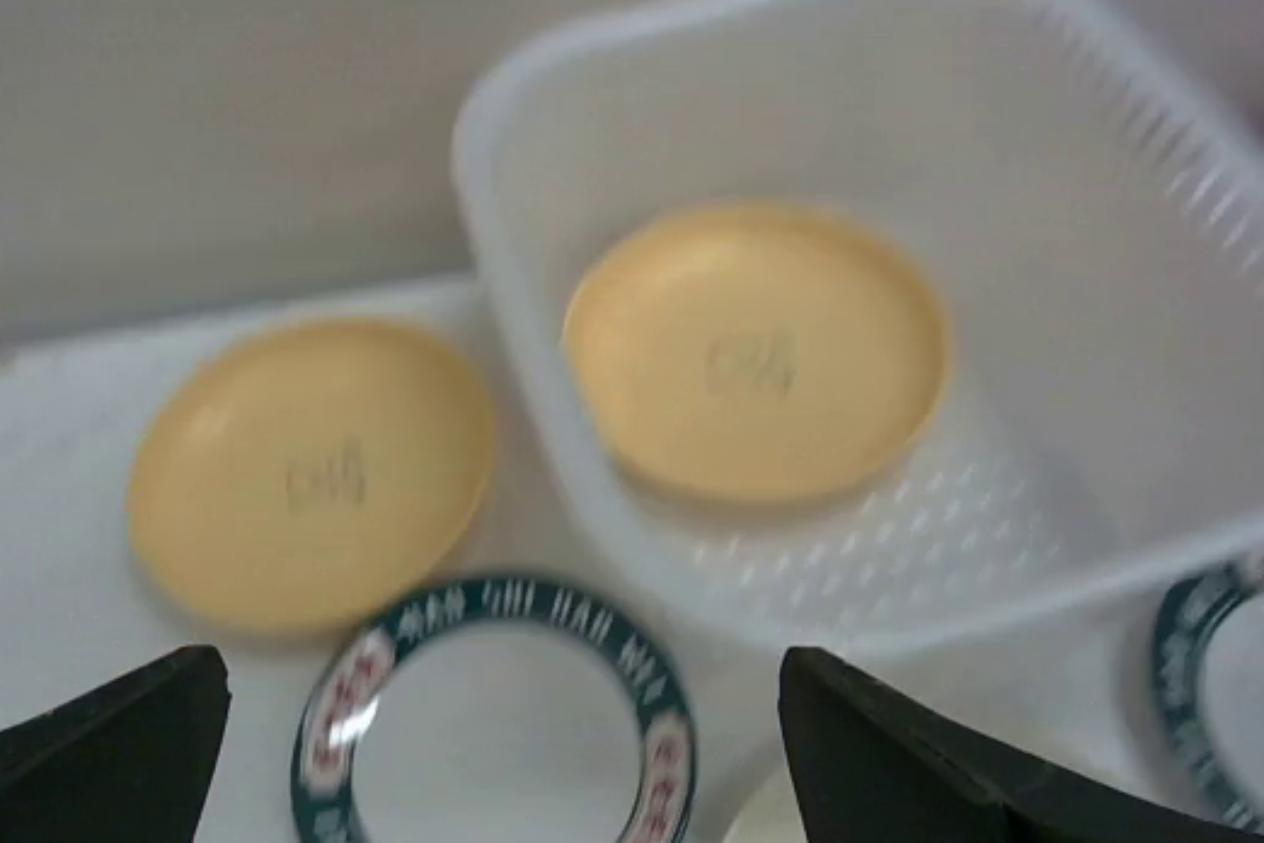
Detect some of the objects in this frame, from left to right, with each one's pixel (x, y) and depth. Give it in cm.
- yellow plate: [311, 476], 51.6 cm
- yellow plate: [722, 352], 52.1 cm

